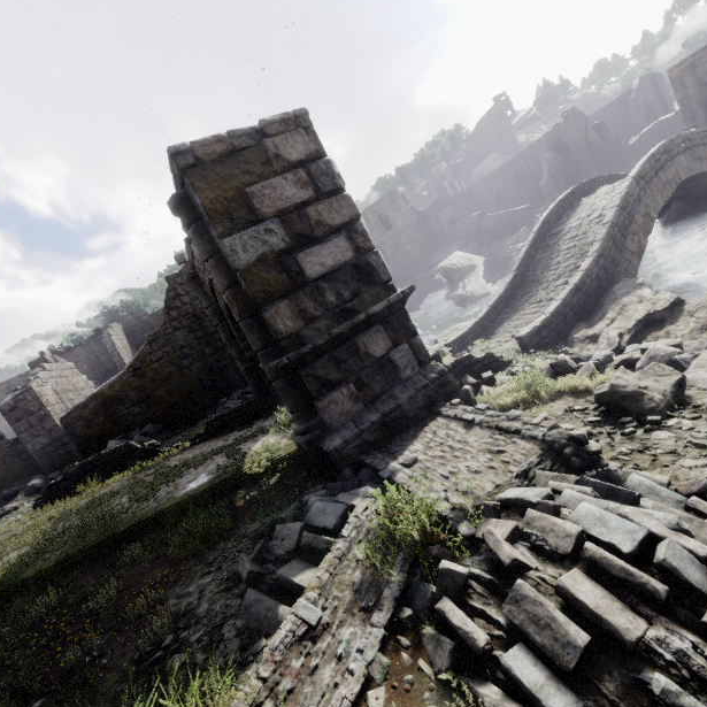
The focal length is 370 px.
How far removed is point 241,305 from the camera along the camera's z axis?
676 centimetres

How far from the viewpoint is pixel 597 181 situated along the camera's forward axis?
58.2 ft

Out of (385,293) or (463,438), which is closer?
(463,438)

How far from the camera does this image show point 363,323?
686 cm

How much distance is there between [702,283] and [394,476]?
13.6 meters

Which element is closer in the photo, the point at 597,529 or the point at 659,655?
the point at 659,655

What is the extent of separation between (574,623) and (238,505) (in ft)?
19.0

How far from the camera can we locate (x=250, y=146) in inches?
248

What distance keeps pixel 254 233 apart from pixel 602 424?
6173 millimetres

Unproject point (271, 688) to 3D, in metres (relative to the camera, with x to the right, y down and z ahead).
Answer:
(-0.67, 2.75, 3.03)

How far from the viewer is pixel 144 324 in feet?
109

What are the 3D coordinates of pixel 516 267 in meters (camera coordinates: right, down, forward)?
(7.07, -3.74, 15.90)

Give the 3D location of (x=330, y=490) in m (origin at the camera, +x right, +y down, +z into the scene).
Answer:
(-0.38, 2.24, 6.03)

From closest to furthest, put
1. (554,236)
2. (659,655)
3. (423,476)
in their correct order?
(659,655) < (423,476) < (554,236)

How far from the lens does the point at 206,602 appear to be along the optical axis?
455 centimetres

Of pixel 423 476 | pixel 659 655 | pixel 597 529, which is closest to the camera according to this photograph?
pixel 659 655

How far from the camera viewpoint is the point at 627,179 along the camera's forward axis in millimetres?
13200

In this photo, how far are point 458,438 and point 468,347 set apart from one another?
27.8ft

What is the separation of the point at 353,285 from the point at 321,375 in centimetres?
179

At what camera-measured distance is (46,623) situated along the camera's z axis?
17.0 feet

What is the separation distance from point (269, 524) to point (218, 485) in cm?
265

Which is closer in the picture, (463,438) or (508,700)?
(508,700)

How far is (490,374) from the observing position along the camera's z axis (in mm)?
8463
